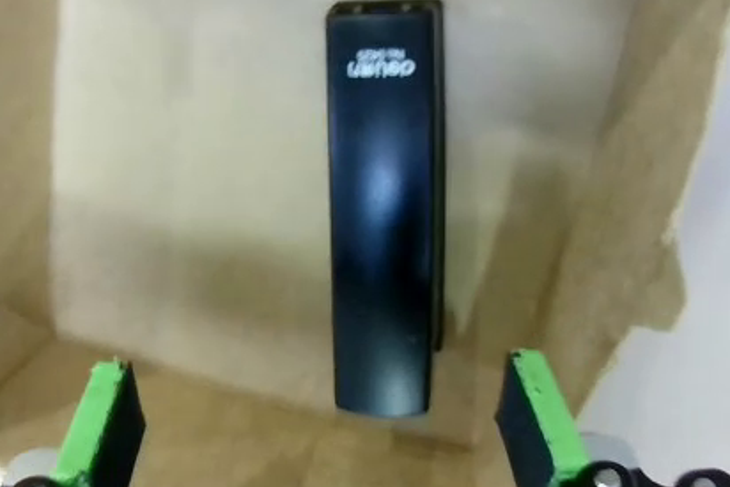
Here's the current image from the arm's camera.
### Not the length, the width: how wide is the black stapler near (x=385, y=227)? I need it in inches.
1.2 inches

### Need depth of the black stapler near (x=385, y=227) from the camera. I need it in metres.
0.169 metres

